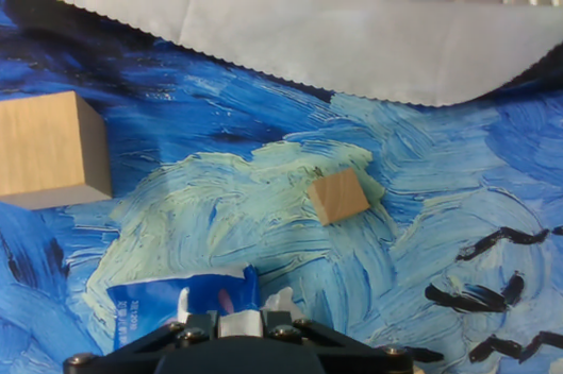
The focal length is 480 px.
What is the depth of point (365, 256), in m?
0.335
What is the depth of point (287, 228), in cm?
33.8
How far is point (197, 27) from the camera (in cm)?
35.2
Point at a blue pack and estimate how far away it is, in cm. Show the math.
Pixel: (218, 290)
Edges: (117, 317), (258, 285)
Apparent size = sqrt((258 - 117)^2 + (317 - 285)^2) = 145 px
True size: about 8.7 cm
Distance = focal length * true size / apparent size = 480 * 8.7 / 145 = 28.8 cm
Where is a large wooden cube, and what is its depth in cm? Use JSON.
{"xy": [46, 152], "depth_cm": 29.0}
